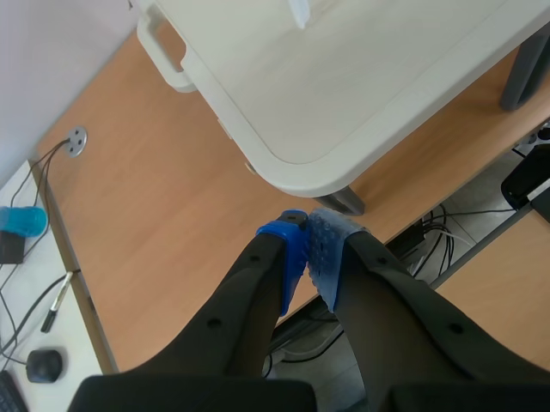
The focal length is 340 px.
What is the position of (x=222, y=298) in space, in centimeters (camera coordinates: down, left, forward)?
(1.9, 1.3, 7.7)

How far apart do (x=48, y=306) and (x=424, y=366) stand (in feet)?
2.70

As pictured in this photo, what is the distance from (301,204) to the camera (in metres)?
0.52

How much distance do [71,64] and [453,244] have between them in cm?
107.8

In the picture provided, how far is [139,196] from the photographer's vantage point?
0.66 m

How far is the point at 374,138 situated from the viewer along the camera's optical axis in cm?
26.2

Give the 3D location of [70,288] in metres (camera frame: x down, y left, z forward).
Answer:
(0.155, 0.422, 0.681)

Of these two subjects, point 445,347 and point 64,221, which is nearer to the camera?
point 445,347

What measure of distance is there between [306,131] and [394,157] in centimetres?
23.0

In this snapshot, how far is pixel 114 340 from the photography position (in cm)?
62.3

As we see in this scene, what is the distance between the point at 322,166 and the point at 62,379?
68.8 cm

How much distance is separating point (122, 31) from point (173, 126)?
0.30 metres

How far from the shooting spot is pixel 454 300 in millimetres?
395

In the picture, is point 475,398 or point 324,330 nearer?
point 475,398

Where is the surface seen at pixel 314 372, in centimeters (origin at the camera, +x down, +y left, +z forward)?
(51.0, -11.5, 107.5)

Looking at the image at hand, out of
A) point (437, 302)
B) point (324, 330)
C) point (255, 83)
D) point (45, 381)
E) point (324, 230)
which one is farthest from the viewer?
point (324, 330)

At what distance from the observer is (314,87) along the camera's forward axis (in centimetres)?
29.0

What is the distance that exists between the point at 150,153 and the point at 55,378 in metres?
0.47

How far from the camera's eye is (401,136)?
0.27 m

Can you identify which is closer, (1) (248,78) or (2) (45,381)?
(1) (248,78)

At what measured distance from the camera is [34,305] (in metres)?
0.70

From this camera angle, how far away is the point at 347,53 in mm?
284

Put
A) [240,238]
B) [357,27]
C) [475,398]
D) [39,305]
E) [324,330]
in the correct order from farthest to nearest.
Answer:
[324,330] → [39,305] → [240,238] → [357,27] → [475,398]
